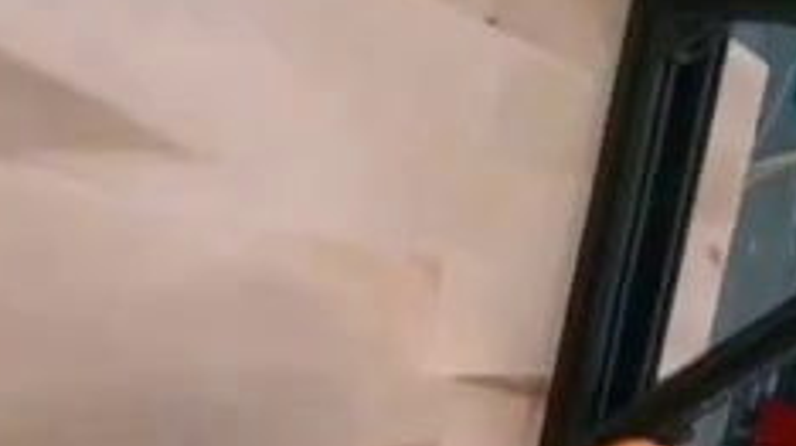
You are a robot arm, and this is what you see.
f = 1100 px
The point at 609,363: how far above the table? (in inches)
~0.7 in
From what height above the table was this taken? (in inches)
~9.2 in
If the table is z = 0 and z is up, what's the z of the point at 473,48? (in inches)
~0.0 in
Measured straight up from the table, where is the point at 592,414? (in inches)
~0.6 in
